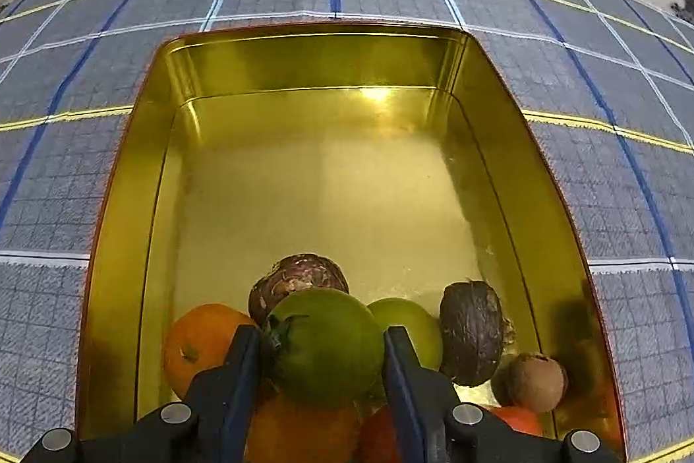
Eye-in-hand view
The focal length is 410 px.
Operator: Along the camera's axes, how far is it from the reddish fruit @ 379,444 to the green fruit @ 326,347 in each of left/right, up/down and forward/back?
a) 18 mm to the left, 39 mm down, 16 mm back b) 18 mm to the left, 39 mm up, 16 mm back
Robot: b)
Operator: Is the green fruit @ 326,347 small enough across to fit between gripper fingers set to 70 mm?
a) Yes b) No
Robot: a)
